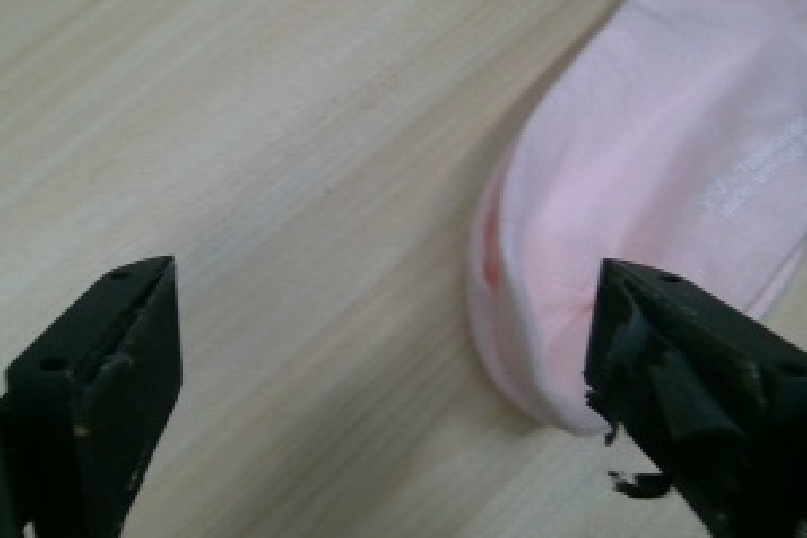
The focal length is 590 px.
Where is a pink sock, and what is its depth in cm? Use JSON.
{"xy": [727, 95], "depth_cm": 17.4}
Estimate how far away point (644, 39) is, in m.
0.18
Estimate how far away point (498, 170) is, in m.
0.16
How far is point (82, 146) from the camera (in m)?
0.16
